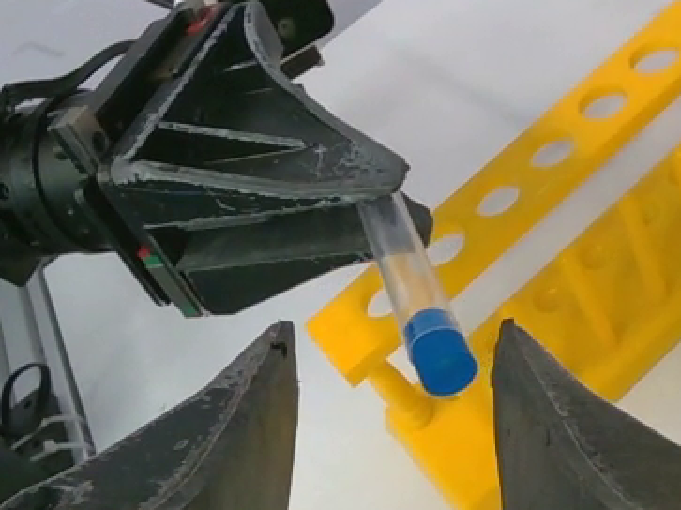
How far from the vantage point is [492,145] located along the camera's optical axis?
50.1 centimetres

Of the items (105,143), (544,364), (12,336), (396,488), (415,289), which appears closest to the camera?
(544,364)

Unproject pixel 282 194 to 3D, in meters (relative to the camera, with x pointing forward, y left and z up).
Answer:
(0.217, 0.015, 0.016)

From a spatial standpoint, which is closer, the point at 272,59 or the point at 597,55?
the point at 272,59

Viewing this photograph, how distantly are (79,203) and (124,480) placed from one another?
0.635 feet

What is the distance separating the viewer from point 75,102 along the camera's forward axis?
0.898 ft

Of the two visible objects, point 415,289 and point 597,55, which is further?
point 597,55

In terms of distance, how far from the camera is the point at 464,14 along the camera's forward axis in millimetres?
610

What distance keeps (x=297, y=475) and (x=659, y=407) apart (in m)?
0.184

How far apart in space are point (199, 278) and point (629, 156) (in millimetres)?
284

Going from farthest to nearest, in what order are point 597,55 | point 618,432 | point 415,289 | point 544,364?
point 597,55
point 415,289
point 544,364
point 618,432

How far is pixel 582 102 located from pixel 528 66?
0.191 metres

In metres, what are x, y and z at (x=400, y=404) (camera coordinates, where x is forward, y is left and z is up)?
(0.367, -0.028, -0.067)

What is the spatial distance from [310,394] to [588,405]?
356mm

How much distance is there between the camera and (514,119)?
0.506 meters

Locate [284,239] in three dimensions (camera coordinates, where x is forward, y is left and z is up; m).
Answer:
(0.236, 0.016, 0.005)

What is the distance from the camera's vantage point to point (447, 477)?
0.358 metres

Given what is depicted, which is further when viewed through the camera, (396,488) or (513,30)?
(513,30)

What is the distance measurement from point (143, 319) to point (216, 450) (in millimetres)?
494

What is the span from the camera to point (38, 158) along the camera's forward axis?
0.913 feet

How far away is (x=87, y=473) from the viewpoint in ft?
0.281

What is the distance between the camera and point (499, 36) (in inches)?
22.42

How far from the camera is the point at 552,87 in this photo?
50.7 cm
